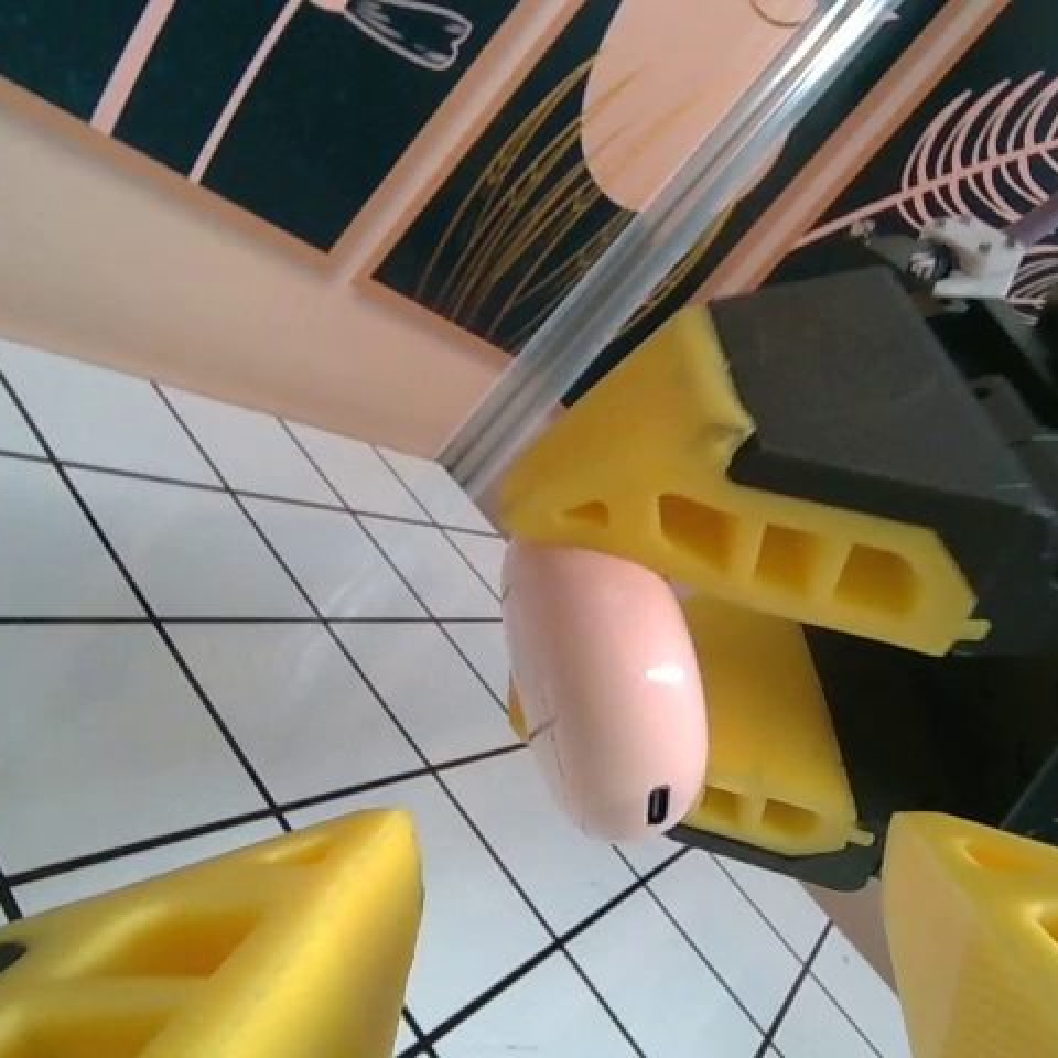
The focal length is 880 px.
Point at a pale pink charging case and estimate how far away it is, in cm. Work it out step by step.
Location: (600, 688)
Endpoints: (583, 550), (635, 841)
Span in the image = √((635 - 583)² + (841 - 550)²) = 296 px
True span ≈ 4.0 cm
Depth = focal length × true span / span in the image = 880 × 4.0 / 296 = 11.9 cm
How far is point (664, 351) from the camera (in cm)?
12.0
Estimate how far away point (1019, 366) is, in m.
0.132
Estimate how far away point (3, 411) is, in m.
0.396
